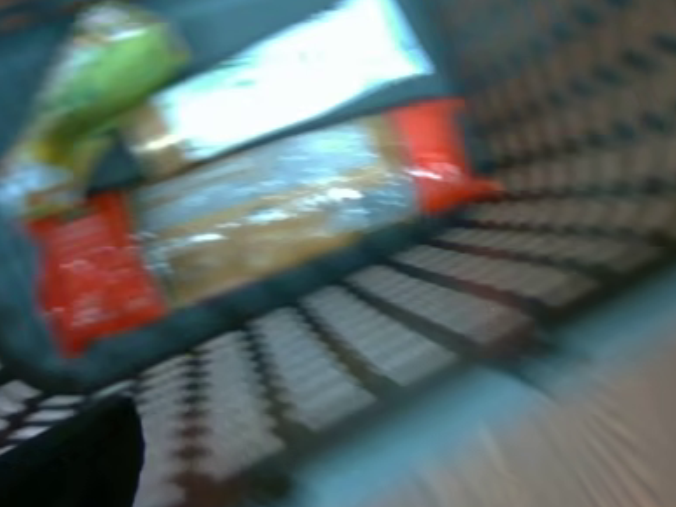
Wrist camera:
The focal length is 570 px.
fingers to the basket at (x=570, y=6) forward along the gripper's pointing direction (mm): 267
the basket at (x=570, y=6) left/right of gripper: right
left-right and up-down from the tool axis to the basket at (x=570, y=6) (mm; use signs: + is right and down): 89, -44
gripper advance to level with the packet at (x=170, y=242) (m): 0.25
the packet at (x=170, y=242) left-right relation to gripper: left
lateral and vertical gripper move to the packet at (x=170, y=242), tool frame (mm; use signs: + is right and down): -152, 95
